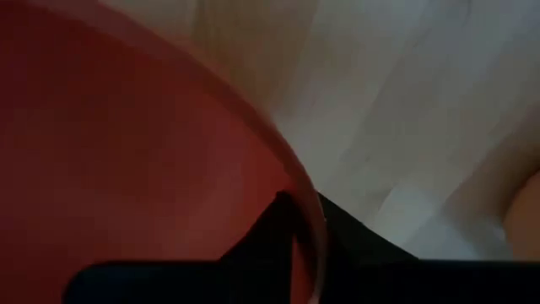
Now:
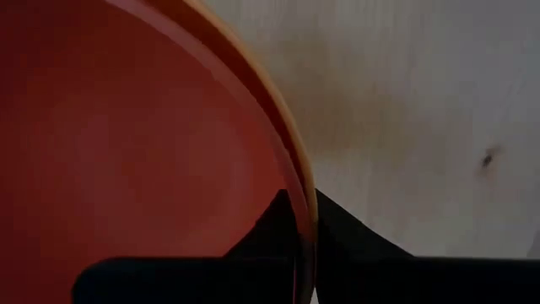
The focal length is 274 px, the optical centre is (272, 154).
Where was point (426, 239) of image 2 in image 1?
[493, 22]
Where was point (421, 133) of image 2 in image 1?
out of view
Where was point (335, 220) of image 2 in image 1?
on the gripper
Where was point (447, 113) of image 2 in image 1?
out of view
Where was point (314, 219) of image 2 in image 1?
on the gripper
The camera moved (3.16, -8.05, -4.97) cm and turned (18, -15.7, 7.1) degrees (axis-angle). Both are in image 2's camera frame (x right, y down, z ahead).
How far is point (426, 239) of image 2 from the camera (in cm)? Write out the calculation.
In image 1: (493, 22)
Lens distortion: small
Without the rotation = (493, 22) rotated by (-18, 15.7, -7.1) degrees = (592, 60)
Parallax in y = 60 - 239 = -179 px
Pixels from centre = 60 - 154 = -94 px
Depth = (focal length · move down - pixels from centre · move ahead) / parallax = (274 · (-8.05) - (-94) · (-4.97)) / (-179) = (-2205.7 - 467.18) / (-179) = -2672.88 / (-179) = 14.9 cm
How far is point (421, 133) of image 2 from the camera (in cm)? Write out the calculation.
In image 1: out of view, so can't triangulate
Estimated depth ≈ 13.1 cm
